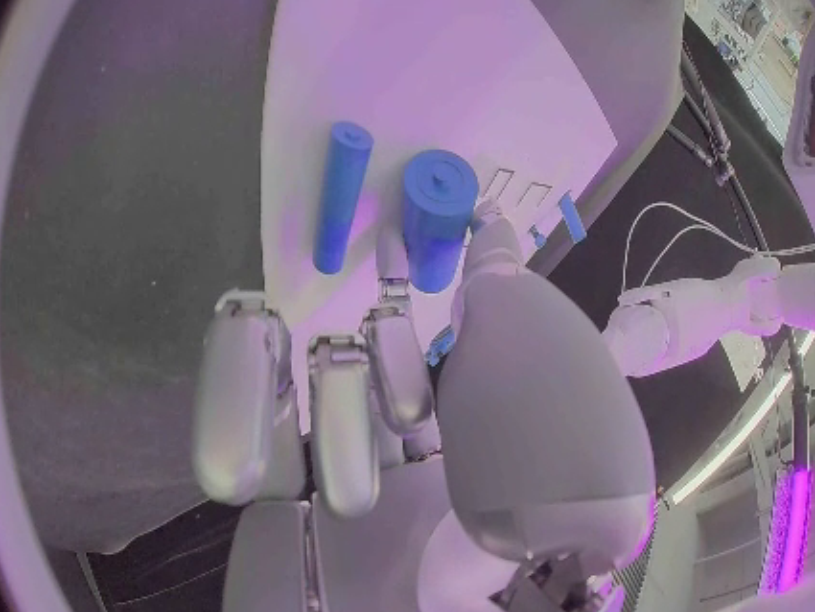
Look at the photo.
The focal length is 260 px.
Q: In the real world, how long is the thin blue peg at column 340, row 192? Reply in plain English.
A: Around 47mm long.
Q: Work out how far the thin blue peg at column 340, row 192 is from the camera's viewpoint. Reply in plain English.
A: The camera is 76mm from the thin blue peg at column 340, row 192.
